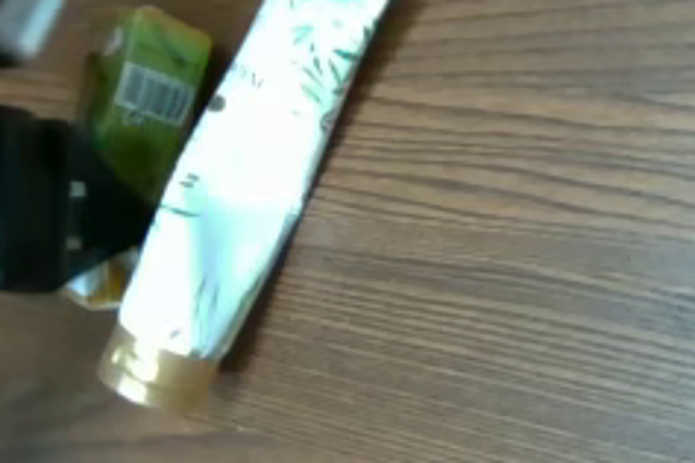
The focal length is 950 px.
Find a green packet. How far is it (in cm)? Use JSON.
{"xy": [145, 74], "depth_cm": 41.6}
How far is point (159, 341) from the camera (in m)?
0.403
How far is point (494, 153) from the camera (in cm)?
38.9
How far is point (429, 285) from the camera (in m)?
0.400
